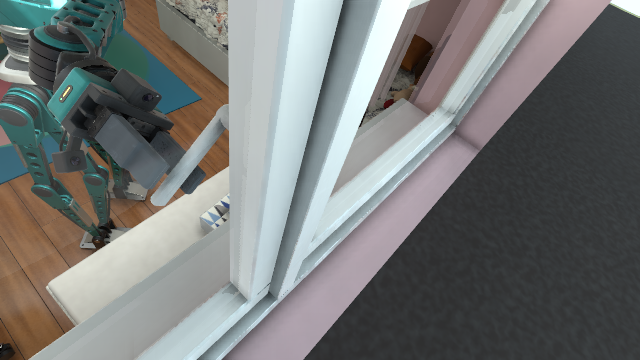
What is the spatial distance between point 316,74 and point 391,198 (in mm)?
659

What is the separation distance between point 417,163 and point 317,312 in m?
0.472

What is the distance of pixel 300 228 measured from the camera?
1.276ft

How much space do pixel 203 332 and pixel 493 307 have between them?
176.6 centimetres

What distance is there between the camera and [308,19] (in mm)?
179

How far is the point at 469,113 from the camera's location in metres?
0.998

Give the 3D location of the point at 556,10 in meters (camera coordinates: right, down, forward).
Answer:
(0.533, -0.382, 0.743)

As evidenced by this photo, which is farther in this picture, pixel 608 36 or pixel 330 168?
pixel 608 36

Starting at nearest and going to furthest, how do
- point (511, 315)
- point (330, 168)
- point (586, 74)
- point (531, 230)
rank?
point (330, 168), point (511, 315), point (531, 230), point (586, 74)

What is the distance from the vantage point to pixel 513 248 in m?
2.054

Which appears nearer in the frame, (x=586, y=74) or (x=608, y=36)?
(x=586, y=74)

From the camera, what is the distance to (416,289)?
1749mm

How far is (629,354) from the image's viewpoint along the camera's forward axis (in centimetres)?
178.2

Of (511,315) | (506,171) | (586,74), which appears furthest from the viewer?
(586,74)

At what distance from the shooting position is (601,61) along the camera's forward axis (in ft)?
13.692

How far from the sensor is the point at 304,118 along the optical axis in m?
0.253

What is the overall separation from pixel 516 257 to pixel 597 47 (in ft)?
13.670

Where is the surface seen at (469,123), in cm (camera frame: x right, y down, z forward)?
(45.9, -17.4, 101.4)

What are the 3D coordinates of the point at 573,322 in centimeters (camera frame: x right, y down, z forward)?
(140.4, 78.9, 182.8)

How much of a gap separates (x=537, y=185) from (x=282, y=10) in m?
2.828

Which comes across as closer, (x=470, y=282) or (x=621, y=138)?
(x=470, y=282)

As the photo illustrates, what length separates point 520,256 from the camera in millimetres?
2028

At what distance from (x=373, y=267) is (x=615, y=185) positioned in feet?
9.837
